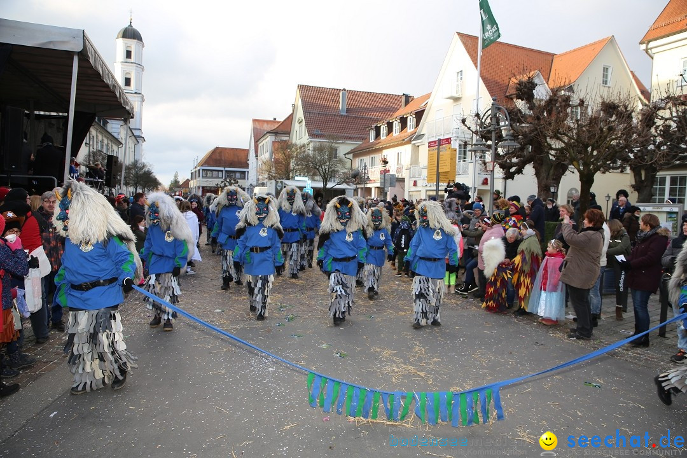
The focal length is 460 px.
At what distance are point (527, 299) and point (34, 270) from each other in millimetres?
7273

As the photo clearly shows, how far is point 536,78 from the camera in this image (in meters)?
27.5

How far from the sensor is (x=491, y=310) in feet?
27.2

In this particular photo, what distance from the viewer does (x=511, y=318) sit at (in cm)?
789

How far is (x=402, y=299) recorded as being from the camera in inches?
363

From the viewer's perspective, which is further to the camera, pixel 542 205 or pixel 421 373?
pixel 542 205

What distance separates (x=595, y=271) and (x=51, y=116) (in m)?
14.1

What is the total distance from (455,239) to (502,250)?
1.15 metres

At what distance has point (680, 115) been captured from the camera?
1577cm

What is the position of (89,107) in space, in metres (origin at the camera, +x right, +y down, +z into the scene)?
(-6.41, -3.07, 11.50)

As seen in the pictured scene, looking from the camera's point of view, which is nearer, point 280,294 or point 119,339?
point 119,339

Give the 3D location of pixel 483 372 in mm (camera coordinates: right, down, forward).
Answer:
(1610, 1646, 5234)

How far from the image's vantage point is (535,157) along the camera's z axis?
18609 millimetres

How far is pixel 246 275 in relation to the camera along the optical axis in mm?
7531

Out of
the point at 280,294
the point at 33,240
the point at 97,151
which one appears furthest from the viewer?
the point at 97,151

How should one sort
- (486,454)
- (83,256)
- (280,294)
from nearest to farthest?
(486,454), (83,256), (280,294)

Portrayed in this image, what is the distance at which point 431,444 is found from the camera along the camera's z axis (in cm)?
370

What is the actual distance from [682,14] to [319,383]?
30.9m

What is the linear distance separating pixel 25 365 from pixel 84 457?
2.39 metres

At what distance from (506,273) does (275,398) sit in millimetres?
5256

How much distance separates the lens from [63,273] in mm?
4590

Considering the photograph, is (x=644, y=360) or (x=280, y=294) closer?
(x=644, y=360)

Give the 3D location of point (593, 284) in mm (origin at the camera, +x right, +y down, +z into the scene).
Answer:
(3600, 791, 6559)
